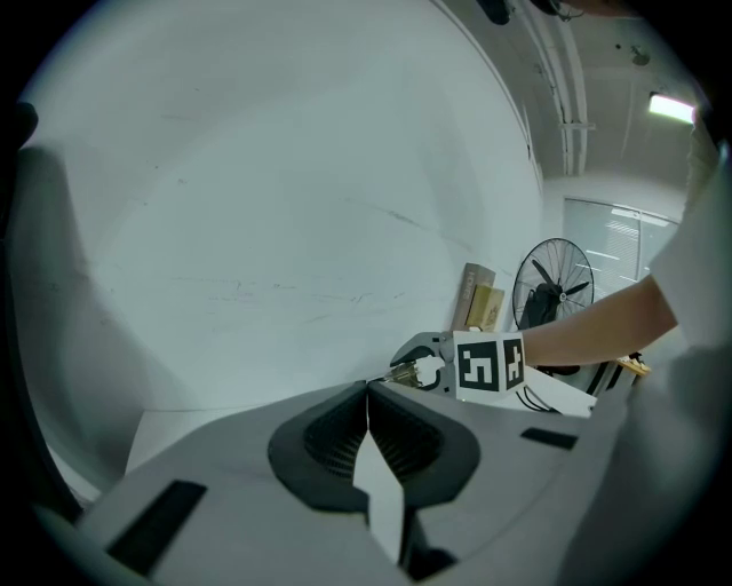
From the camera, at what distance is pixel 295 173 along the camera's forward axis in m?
0.169

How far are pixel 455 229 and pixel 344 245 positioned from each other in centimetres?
29.5

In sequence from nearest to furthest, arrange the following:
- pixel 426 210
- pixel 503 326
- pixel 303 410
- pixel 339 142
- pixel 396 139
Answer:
pixel 303 410 → pixel 339 142 → pixel 396 139 → pixel 426 210 → pixel 503 326

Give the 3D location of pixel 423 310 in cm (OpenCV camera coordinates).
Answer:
(12.9, 3.6, 37.1)

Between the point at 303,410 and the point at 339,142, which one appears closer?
the point at 303,410

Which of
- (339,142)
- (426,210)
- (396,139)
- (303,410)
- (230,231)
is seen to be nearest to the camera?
(303,410)

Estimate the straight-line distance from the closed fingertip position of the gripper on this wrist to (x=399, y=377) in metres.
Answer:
0.209

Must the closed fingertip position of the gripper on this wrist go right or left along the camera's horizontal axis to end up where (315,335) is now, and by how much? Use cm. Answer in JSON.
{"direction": "left", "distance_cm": 8.1}

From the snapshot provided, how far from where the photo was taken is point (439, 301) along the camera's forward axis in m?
0.401

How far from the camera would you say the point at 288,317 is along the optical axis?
0.212 metres

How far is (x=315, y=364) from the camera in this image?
9.95 inches

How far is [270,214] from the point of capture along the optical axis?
169mm

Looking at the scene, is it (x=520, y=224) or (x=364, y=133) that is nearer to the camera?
(x=364, y=133)

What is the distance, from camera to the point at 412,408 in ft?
0.221

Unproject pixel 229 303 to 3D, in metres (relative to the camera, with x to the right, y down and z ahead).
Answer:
(-0.155, 0.011, 0.167)

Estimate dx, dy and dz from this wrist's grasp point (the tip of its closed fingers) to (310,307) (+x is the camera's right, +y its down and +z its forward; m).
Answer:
(-0.082, -0.036, 0.116)

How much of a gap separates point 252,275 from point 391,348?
0.282 m

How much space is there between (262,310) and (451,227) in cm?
40.1

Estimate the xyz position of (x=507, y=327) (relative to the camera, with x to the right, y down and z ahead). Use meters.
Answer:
(1.100, 0.260, 1.110)

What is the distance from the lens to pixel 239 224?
0.154 meters

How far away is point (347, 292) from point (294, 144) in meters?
0.206

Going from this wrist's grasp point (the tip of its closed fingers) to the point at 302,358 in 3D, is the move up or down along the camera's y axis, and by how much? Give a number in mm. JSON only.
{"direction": "down", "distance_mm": 42}

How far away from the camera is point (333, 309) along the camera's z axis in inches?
9.71

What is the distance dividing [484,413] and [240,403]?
11.54 inches

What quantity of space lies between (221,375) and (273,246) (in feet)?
0.598

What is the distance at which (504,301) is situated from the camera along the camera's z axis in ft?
2.769

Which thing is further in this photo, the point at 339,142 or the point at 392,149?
the point at 392,149
